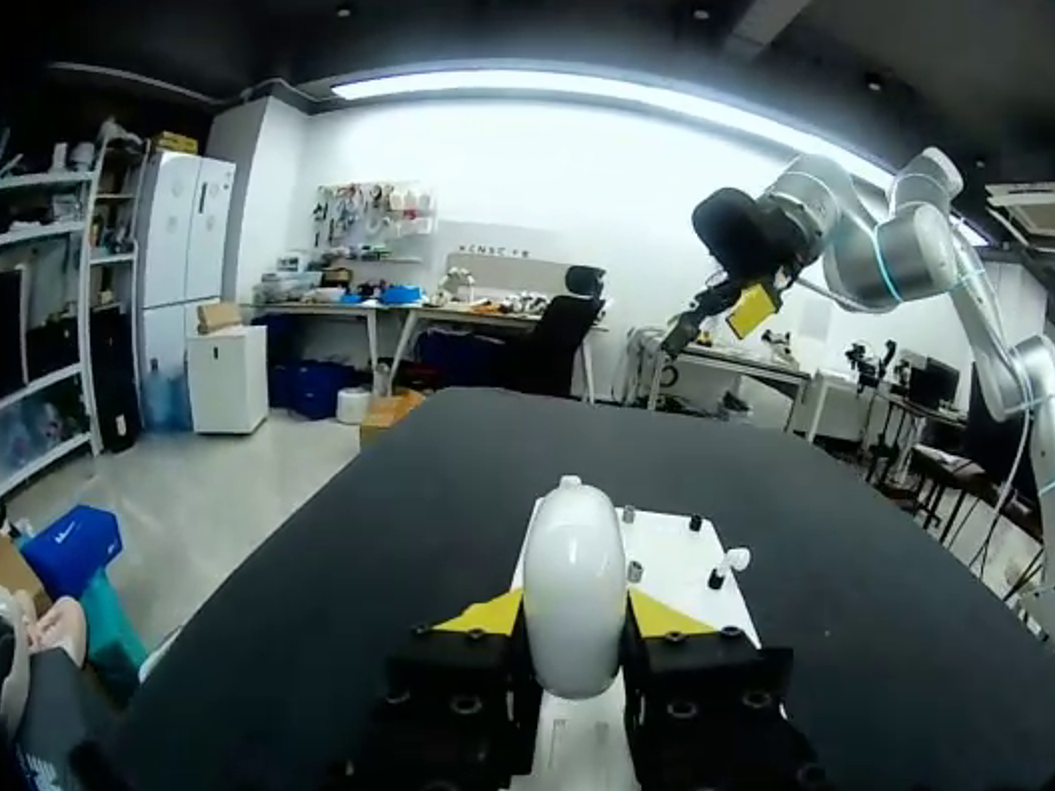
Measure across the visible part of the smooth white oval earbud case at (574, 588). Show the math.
Real size ≈ 2.6 cm
Opposite edges: (524, 588), (626, 588)
Size in pixels = 626 − 524 = 102 px
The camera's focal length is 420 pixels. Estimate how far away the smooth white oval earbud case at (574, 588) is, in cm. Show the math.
Depth = focal length × real size ÷ size in pixels = 420 × 2.6 ÷ 102 = 10.7 cm
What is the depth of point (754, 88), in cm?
207.4
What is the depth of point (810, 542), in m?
0.37
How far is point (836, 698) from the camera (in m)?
0.18
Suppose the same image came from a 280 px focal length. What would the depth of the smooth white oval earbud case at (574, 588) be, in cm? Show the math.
Depth = focal length × real size ÷ size in pixels = 280 × 2.6 ÷ 102 = 7.1 cm
